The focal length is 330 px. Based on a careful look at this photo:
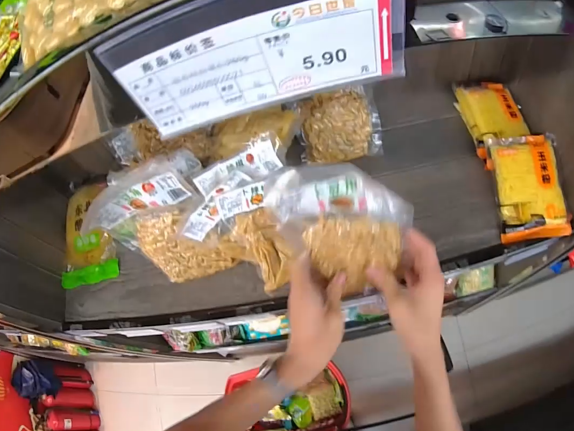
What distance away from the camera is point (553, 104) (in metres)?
0.418

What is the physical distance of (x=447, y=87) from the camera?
1.913 feet

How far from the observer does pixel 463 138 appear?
573 mm

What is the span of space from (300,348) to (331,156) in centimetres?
34.7

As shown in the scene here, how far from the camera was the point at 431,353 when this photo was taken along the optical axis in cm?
33.9

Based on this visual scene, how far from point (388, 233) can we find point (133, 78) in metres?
0.332

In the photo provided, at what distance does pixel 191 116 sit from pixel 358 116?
0.470 metres

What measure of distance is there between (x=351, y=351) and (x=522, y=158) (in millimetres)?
1228

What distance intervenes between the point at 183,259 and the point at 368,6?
1.663 feet

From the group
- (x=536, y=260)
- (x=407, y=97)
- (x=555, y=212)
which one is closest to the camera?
(x=555, y=212)

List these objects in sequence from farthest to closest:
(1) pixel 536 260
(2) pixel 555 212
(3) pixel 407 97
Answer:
(1) pixel 536 260
(3) pixel 407 97
(2) pixel 555 212

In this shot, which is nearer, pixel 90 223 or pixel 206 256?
pixel 90 223

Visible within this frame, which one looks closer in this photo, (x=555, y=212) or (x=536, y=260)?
(x=555, y=212)

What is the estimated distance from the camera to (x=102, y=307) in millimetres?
600

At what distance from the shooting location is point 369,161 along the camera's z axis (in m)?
0.582

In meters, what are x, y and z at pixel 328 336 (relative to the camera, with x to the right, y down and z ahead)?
(0.046, 0.139, 0.361)

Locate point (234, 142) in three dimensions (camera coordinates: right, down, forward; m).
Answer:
(-0.082, -0.112, 0.498)

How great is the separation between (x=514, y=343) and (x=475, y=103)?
1312 millimetres

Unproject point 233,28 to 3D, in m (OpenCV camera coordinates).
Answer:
(-0.018, -0.057, 0.089)

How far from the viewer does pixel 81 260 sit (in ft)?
2.185

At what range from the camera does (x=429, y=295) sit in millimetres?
351

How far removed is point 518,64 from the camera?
480 mm

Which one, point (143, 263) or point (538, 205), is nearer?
point (538, 205)
